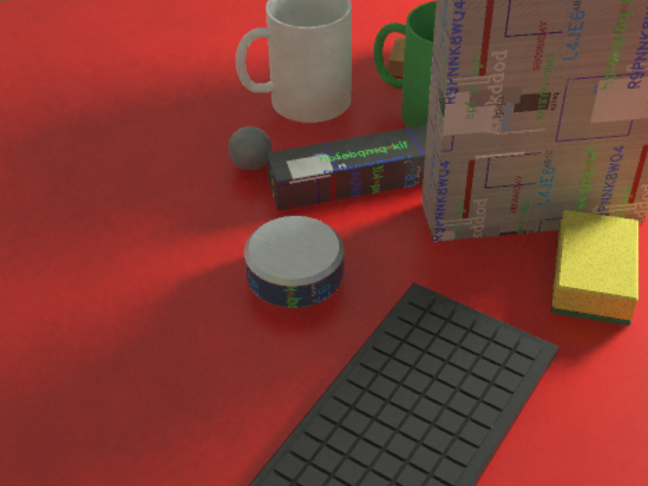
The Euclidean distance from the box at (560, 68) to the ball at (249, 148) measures 30.5 cm.
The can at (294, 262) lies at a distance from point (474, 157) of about 17.4 cm.
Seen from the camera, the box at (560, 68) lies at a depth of 74.0 cm.
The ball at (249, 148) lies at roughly 90.2 cm from the camera.
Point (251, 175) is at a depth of 92.7 cm.
